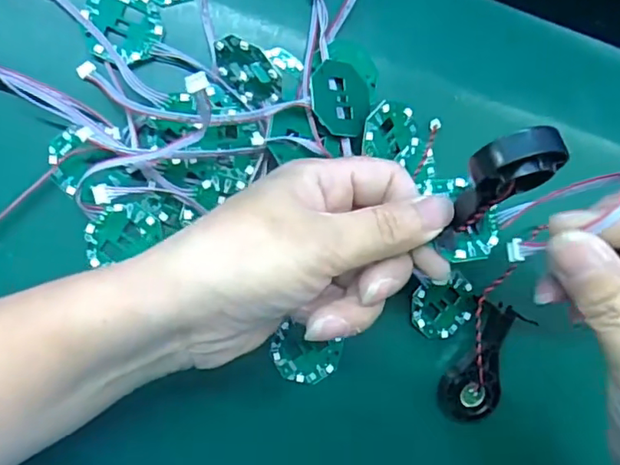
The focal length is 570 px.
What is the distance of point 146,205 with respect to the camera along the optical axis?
258 mm

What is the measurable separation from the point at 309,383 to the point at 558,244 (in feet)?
0.472

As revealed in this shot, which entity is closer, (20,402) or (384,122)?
(20,402)

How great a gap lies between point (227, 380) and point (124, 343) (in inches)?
3.95

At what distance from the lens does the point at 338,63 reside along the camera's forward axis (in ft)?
0.871

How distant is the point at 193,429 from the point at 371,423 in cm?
8.8

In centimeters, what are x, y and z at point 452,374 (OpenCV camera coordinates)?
(7.2, 7.2, 29.1)

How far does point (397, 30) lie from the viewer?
0.911 feet

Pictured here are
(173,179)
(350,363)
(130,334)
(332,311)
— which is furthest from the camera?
(350,363)

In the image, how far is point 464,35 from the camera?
11.28 inches

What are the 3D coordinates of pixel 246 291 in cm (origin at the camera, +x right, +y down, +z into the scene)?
(-2.1, 2.0, 19.0)

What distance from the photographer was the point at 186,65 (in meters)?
0.263

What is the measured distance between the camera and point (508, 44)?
293 mm

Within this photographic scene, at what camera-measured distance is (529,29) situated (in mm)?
293

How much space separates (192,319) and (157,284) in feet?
0.053

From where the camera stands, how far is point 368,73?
27.7cm

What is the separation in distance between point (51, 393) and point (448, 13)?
0.242 meters

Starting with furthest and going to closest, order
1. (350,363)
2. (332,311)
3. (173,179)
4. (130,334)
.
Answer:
(350,363)
(173,179)
(332,311)
(130,334)

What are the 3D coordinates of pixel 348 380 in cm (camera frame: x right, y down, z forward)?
(1.9, 7.3, 28.3)

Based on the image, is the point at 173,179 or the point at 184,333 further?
the point at 173,179

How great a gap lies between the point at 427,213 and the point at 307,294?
5.6 centimetres

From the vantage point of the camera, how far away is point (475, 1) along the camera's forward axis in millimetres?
283

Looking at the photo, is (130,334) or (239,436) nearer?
(130,334)
